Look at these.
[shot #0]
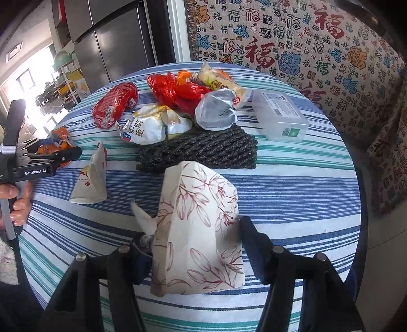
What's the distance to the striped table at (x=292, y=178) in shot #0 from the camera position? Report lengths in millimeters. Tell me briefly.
153 mm.
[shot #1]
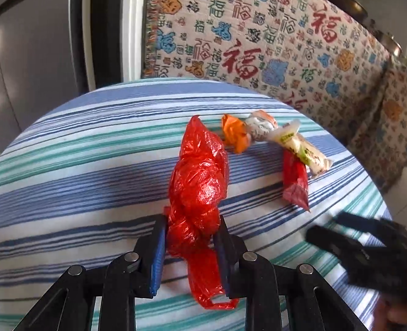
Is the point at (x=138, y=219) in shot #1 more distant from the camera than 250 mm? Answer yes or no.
no
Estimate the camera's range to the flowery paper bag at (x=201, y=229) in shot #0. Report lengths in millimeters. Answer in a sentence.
It's about 86 mm away.
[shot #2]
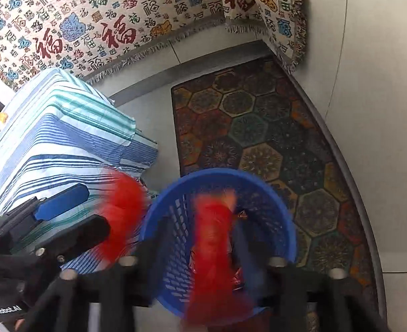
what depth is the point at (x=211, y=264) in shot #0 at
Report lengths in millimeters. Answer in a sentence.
It's roughly 81 mm from the lens.
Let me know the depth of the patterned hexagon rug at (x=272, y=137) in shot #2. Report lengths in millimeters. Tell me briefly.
626 mm from the camera.
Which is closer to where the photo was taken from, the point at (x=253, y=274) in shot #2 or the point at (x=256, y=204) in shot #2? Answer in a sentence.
The point at (x=253, y=274) in shot #2 is nearer the lens.
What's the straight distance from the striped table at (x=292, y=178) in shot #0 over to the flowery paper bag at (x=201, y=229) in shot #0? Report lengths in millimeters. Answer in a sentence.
I'd say 125 mm.
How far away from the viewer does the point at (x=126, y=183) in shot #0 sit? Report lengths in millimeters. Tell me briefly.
Depth: 161 mm.
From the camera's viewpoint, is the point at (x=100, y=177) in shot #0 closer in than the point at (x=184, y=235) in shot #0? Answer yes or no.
no
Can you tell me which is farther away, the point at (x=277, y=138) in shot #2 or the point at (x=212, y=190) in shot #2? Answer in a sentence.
It would be the point at (x=277, y=138) in shot #2.
